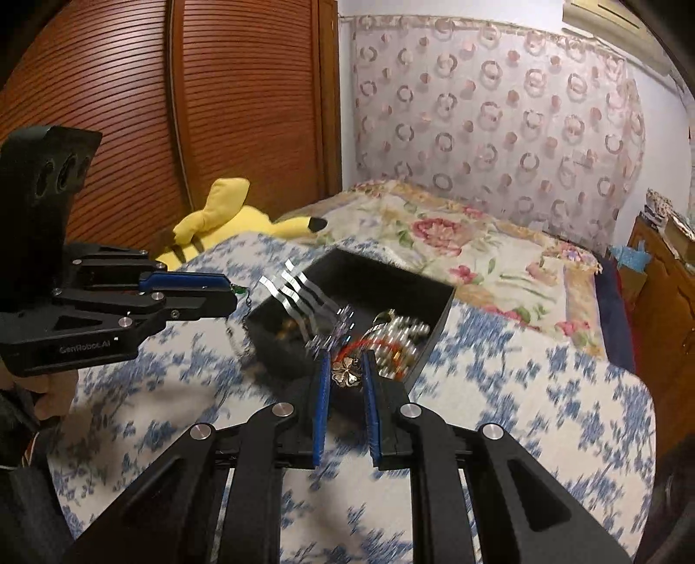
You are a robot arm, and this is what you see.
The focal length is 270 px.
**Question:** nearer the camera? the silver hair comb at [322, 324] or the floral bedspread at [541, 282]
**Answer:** That's the silver hair comb.

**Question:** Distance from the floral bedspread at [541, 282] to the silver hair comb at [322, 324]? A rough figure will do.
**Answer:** 35 in

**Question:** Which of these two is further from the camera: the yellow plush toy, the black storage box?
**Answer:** That would be the yellow plush toy.

